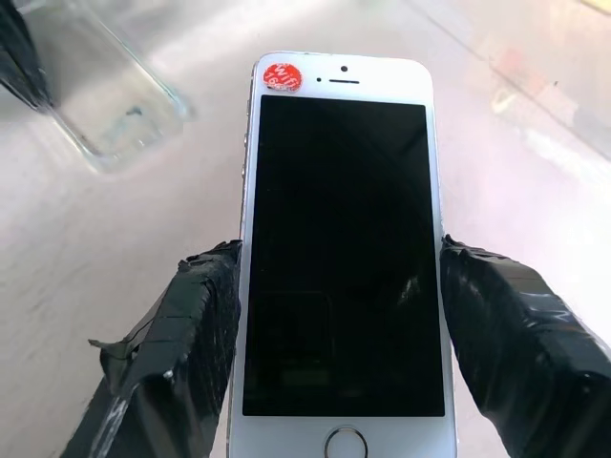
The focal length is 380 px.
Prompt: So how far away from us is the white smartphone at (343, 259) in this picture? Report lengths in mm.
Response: 99 mm.

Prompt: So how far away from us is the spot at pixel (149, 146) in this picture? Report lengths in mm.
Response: 200 mm.

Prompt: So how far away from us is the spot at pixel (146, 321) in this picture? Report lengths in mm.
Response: 64 mm.

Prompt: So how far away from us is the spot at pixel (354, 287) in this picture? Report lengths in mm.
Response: 97 mm.

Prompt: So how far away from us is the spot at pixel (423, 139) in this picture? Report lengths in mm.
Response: 114 mm.

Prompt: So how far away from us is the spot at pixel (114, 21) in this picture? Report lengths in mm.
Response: 231 mm.

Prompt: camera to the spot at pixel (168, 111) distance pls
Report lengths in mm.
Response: 209 mm.

